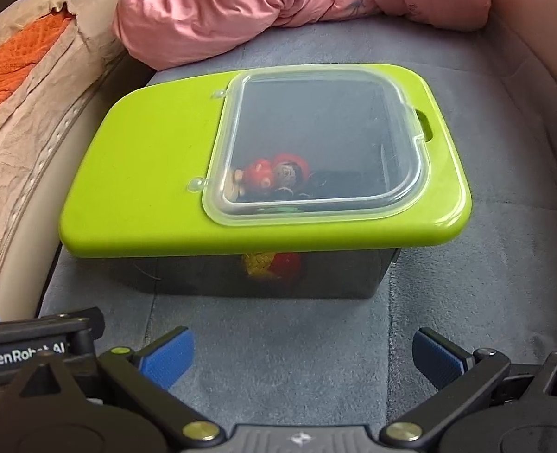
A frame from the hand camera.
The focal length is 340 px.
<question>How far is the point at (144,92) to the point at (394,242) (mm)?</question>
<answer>331 mm.</answer>
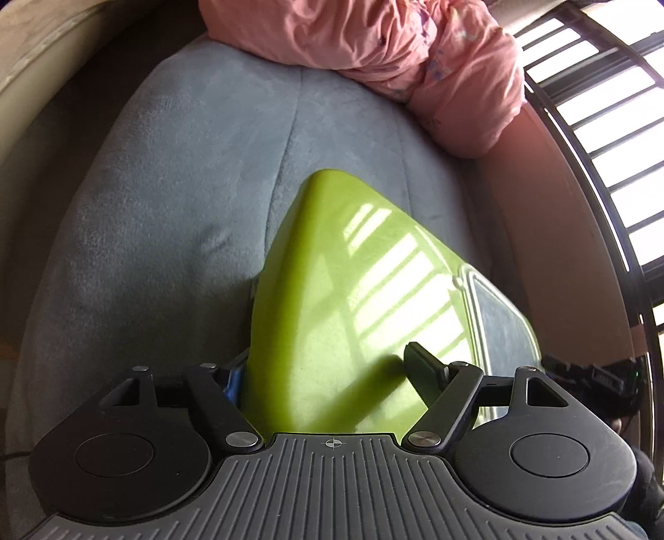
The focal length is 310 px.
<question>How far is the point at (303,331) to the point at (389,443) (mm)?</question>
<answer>58 mm.</answer>
